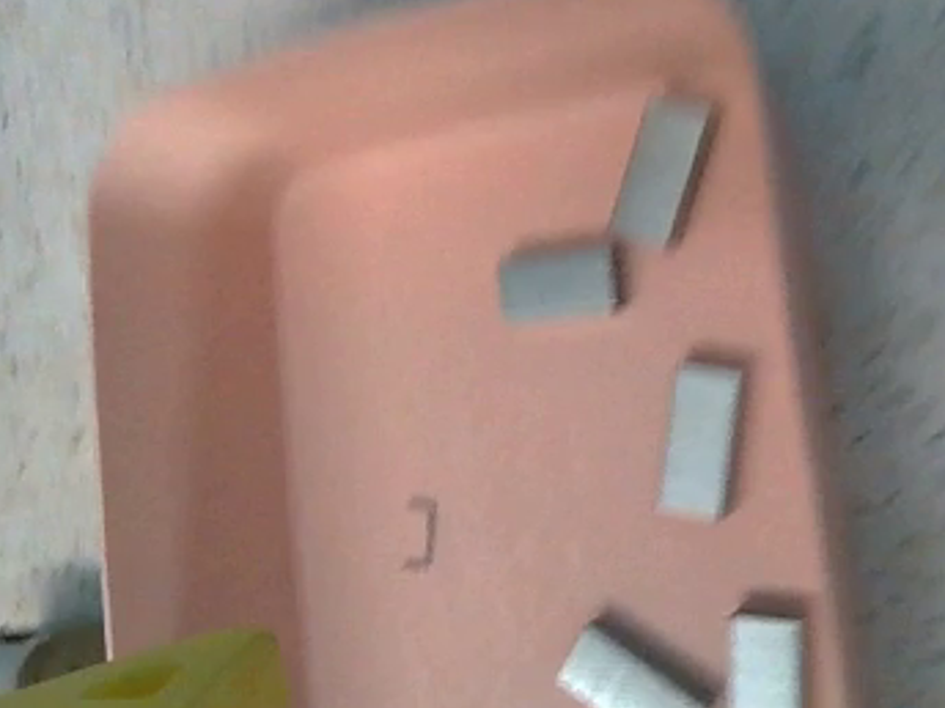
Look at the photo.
Query: What would a ruler say the grey strip at [666, 160] is, lengthwise? Measure in m. Roughly is fine. Digits only.
Result: 0.03
Query: What's the range from the camera to the grey strip at [666, 160]? Measure in m. Roughly is fine. Digits only.
Result: 0.20
Query: camera to the shallow pink plastic tray distance pls
Measure in m. Roughly is fine. Digits only.
Result: 0.23
